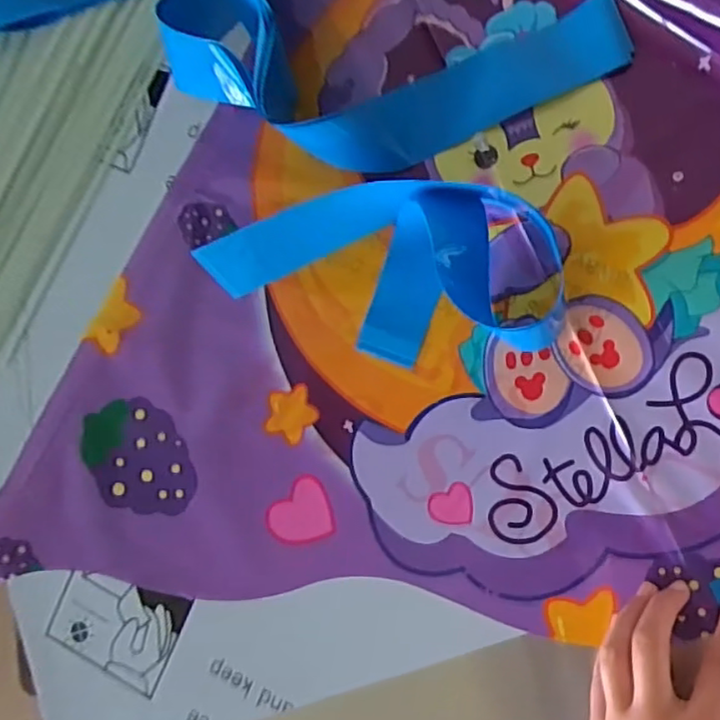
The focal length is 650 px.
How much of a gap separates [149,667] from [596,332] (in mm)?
370

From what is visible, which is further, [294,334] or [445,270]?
[294,334]

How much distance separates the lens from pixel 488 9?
0.429 metres

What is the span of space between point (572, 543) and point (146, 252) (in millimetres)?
334

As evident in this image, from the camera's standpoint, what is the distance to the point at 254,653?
429 millimetres

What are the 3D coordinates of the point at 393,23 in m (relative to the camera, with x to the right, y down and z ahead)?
(0.028, -0.206, 0.448)

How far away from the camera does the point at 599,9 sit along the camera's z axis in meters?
0.397

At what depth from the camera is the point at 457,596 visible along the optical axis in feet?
1.247

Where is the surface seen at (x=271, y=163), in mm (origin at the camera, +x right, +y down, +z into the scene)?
(-51, -125, 479)

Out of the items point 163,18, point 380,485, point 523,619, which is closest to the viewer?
point 523,619

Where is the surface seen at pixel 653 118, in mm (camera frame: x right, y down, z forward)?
(175, -141, 377)

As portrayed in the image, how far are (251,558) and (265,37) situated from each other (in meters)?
0.328

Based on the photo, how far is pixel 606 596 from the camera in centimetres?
34.7

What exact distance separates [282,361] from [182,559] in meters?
0.156

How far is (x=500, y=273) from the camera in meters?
0.396

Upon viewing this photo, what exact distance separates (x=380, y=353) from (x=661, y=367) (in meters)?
0.171

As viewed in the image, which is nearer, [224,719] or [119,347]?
[224,719]

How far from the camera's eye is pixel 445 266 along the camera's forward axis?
37.8 cm

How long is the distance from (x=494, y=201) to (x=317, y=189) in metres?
0.124

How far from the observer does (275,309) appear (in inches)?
17.94

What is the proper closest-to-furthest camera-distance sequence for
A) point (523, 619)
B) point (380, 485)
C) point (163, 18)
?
point (523, 619) → point (380, 485) → point (163, 18)

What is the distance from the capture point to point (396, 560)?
39.6 cm

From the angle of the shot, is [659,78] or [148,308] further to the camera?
[148,308]
